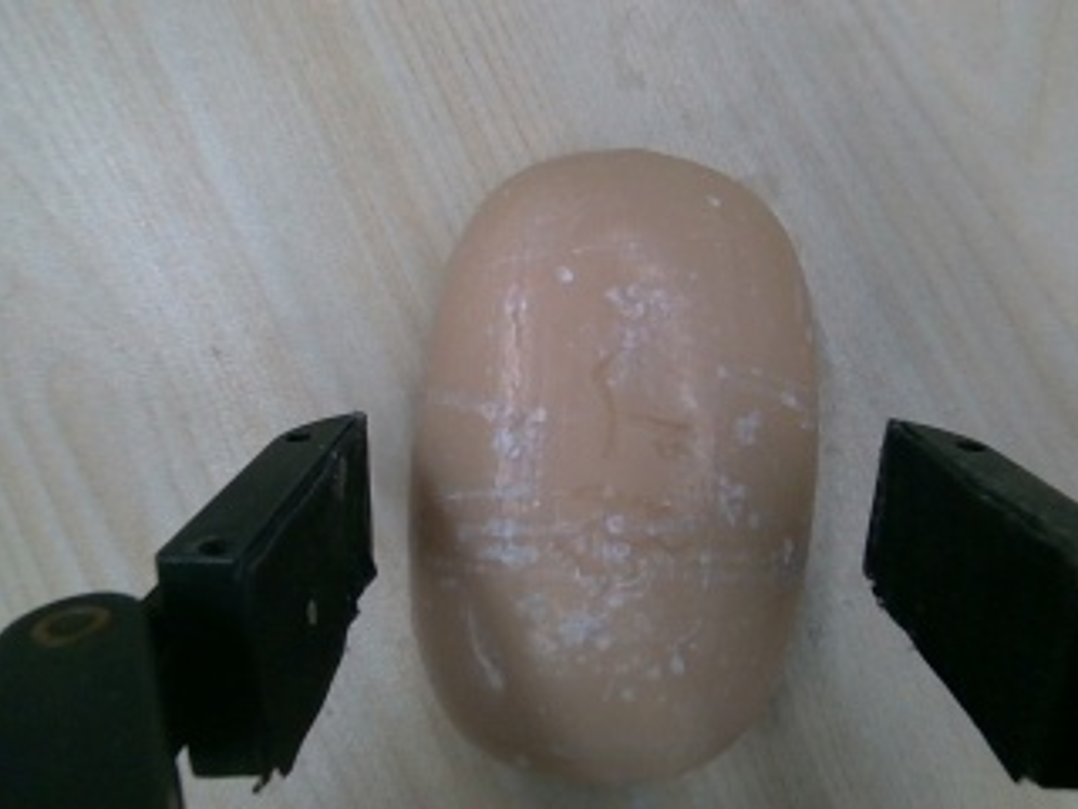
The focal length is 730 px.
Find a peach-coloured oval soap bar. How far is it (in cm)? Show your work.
Position in the image: (614, 433)
Edge pixels: (416, 460), (814, 473)
Apparent size = √((814 - 416)² + (473 - 460)²) = 398 px
True size ≈ 5.7 cm
Distance from the camera = focal length × true size / apparent size = 730 × 5.7 / 398 = 10.5 cm
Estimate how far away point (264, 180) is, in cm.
12.2
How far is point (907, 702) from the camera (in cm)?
12.7
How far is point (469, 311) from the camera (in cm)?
10.4
